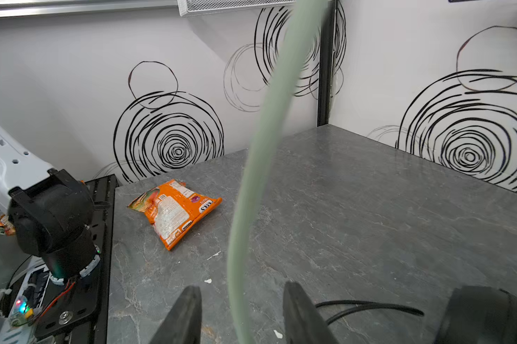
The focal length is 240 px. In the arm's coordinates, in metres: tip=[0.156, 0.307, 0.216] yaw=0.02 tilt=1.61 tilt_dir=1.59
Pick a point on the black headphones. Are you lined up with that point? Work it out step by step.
Black headphones: pixel (497, 332)
Going straight down, the gripper lands at: (238, 294)
Offset right in the picture ≈ 0.179 m
Offset up in the picture ≈ 0.040 m (measured parallel to the ground, though from here the point appears below the landing spot)
Picture right, in the arm's axes = (cos(yaw), sin(yaw)) = (cos(0.02), sin(0.02)) = (1.000, 0.020)
Picture up, in the arm's axes = (-sin(yaw), cos(yaw)) = (-0.020, 1.000)
Move = offset right · picture right + offset up · picture up = 0.179 · (1.000, 0.020) + 0.040 · (-0.020, 1.000) = (0.178, 0.044) m
Target = tip + move = (0.156, 0.307) + (0.178, 0.044) = (0.334, 0.351) m
Distance to move = √(0.178² + 0.044²) = 0.183 m
Lined up (within 0.02 m)? 0.183 ≥ 0.02, so no
